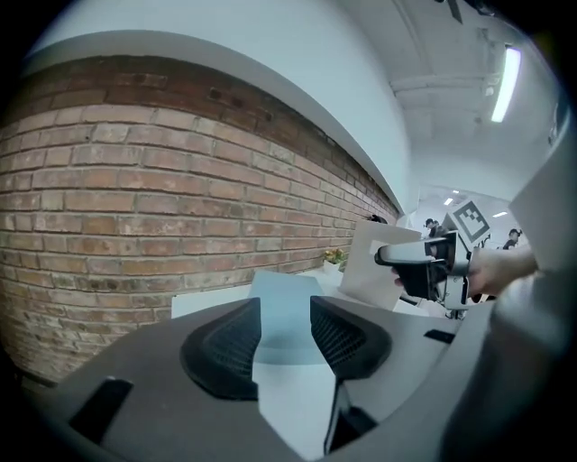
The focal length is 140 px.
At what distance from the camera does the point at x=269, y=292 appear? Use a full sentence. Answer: From the lens, the point at x=269, y=292 is about 37.9 centimetres away.
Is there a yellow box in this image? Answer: nope
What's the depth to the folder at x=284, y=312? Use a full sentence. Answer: From where the picture was taken, the folder at x=284, y=312 is about 30.6 centimetres away.
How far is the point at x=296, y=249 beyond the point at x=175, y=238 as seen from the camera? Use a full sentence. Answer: Subtracting the depth of the point at x=175, y=238 from that of the point at x=296, y=249 gives 30.3 centimetres.
